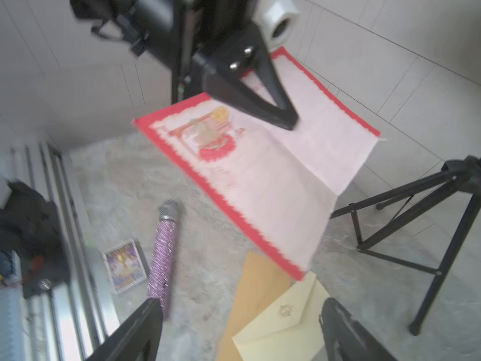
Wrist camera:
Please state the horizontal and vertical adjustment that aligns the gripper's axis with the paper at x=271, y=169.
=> The in-plane displacement from the gripper axis to the paper at x=271, y=169 amounts to 22mm to the right and 36mm up.
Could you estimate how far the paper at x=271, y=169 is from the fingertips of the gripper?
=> The separation between the fingertips and the paper at x=271, y=169 measures 85mm.
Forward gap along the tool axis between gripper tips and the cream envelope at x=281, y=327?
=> Depth-wise, along the approach, the cream envelope at x=281, y=327 lies in front of the fingers by 185mm.
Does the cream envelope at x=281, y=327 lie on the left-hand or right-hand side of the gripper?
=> Relative to the gripper, the cream envelope at x=281, y=327 is on the right.
